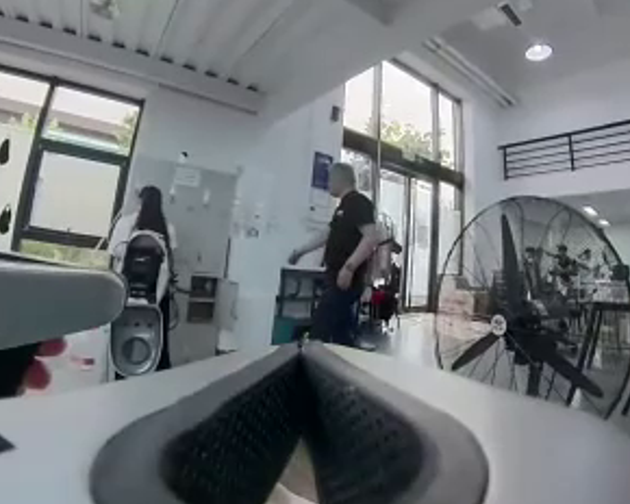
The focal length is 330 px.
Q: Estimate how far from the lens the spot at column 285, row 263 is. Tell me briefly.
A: Somewhere near 11.8 feet.
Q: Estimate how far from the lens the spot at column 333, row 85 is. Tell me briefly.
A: Somewhere near 8.3 feet.
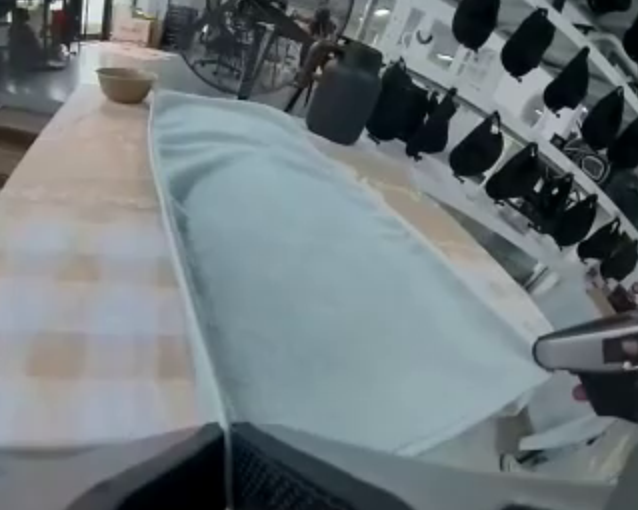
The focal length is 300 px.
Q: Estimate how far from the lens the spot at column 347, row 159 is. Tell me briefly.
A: Somewhere near 2.1 feet.
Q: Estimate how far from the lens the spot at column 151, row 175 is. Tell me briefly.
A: Somewhere near 1.0 feet.
